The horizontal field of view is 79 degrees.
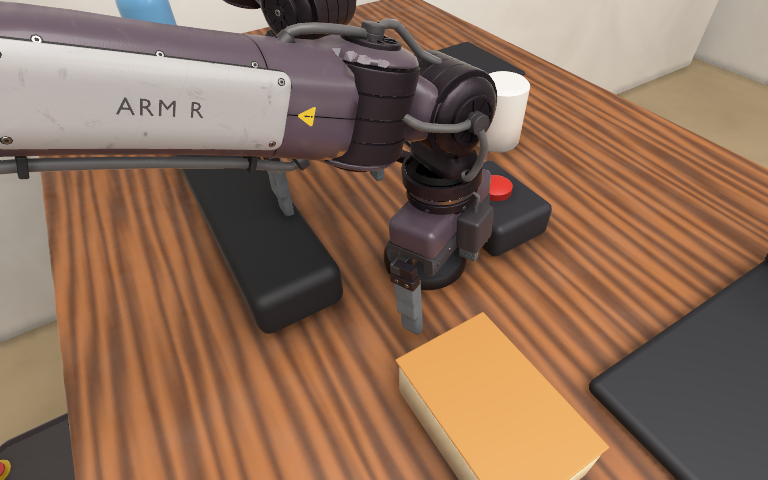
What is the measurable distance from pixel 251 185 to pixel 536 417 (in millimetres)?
414

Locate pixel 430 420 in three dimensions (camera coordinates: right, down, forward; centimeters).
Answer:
(3.9, 15.1, 38.8)

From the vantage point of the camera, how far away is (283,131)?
26.3 cm

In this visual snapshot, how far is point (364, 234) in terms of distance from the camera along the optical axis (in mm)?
599

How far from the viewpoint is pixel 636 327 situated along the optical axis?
487 millimetres

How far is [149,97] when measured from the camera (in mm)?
213

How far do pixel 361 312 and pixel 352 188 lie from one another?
0.719 feet

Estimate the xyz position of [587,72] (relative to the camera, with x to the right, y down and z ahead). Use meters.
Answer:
(0.911, -0.750, 2.078)

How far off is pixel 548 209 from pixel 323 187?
1.014 ft

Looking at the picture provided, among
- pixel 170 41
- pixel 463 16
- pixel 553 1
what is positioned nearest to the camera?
pixel 170 41

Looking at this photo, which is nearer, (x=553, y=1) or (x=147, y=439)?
(x=147, y=439)

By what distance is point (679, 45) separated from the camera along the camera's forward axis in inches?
92.04

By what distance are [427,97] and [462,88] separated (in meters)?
0.03

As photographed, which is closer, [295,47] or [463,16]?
[295,47]

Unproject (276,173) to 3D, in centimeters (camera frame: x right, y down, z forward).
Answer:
(-11.3, -7.0, 48.9)

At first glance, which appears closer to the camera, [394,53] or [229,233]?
[394,53]

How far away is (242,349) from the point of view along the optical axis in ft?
1.59

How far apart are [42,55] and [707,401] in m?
0.52

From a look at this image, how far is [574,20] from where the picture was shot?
1833mm

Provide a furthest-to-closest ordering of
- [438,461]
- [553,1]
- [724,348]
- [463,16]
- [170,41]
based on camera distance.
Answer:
[553,1]
[463,16]
[724,348]
[438,461]
[170,41]

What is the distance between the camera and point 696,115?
7.046ft

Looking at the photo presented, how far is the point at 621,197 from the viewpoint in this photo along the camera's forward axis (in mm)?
634

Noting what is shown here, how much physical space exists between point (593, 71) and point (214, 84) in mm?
2241
